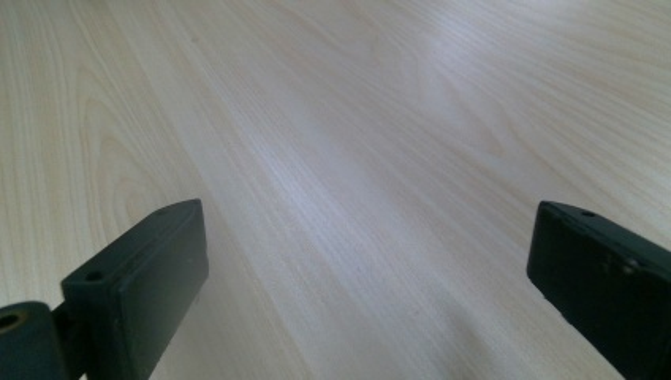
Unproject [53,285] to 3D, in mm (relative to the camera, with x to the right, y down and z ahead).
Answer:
(-123, 42, 149)

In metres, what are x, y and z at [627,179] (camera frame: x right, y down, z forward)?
(0.136, -0.005, 0.159)

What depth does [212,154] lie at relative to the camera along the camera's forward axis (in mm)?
185

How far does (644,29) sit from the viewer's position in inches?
8.60

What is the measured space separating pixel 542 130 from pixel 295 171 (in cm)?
13.0

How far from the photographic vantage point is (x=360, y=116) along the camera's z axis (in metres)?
0.193

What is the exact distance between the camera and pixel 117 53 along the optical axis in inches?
9.67

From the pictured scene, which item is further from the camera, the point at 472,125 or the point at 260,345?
the point at 472,125

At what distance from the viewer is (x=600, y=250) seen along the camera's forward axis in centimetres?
7.2

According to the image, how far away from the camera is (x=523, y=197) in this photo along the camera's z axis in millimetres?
158

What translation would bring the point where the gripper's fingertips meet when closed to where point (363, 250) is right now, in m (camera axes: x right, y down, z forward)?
(0.003, 0.020, 0.036)

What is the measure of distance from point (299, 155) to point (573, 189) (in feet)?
0.432

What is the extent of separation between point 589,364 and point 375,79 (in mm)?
170

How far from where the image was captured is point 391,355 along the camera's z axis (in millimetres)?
125

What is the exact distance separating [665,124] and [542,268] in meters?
0.153

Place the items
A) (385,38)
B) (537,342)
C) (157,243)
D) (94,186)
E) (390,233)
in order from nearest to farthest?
(157,243), (537,342), (390,233), (94,186), (385,38)

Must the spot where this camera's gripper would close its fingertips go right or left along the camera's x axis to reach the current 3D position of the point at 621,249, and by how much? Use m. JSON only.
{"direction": "right", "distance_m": 0.049}

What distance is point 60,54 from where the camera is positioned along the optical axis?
250 mm

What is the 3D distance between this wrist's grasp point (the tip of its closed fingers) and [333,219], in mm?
47

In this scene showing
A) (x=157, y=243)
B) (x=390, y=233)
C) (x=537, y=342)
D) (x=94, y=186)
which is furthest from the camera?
(x=94, y=186)

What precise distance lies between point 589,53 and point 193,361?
270 millimetres

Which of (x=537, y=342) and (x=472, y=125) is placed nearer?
(x=537, y=342)

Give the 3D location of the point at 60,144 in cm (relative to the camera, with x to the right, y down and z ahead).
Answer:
(-15.8, -2.6, 19.7)

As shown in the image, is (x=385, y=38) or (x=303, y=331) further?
(x=385, y=38)

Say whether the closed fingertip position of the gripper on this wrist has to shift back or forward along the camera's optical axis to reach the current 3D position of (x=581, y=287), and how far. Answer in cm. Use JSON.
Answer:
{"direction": "back", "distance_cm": 3.5}

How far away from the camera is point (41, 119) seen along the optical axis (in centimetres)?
21.1

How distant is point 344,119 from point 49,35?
0.822 feet
